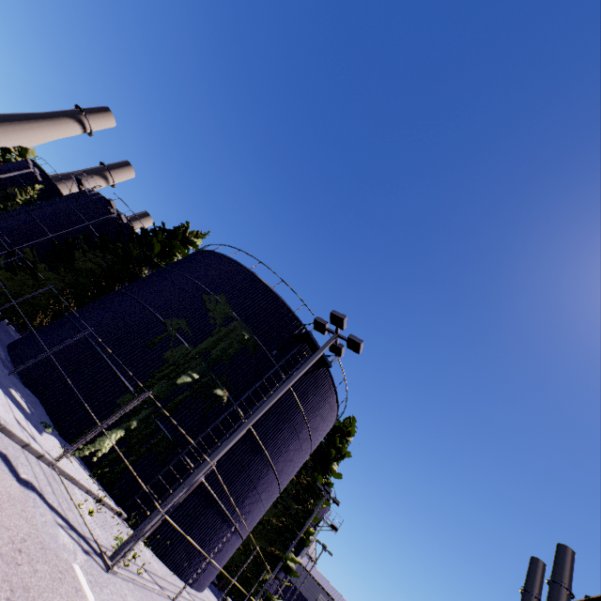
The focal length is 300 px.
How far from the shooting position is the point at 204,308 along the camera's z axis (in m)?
17.0

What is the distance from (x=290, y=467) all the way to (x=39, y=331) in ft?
53.2

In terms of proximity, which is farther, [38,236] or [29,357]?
[38,236]

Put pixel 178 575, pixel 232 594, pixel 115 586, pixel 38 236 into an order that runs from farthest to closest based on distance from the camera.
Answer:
pixel 38 236 → pixel 232 594 → pixel 178 575 → pixel 115 586

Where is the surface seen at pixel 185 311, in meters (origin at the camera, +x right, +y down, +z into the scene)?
(-6.40, 0.60, 16.72)

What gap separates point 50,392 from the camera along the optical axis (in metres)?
13.0

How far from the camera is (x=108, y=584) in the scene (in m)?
6.72

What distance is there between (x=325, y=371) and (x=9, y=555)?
15.9m

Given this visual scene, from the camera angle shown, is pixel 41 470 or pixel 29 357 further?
pixel 29 357

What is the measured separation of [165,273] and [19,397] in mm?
10764

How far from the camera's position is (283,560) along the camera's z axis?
22297 millimetres

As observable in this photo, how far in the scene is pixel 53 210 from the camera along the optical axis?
93.3ft

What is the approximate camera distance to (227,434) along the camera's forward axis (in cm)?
1459

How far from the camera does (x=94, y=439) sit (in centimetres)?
1238

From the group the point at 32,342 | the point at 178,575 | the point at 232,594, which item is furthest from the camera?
the point at 232,594

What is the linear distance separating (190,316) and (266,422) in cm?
708

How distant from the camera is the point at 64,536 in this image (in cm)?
651

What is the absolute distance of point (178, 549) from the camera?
13227 mm

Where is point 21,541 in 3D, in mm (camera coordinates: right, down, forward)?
(-4848, 4180, 5215)

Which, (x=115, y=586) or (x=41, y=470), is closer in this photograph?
(x=115, y=586)

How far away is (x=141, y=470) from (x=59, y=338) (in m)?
7.98

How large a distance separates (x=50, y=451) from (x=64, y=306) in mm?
15324

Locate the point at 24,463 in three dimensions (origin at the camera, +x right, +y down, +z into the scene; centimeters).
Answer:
(-668, 395, 729)
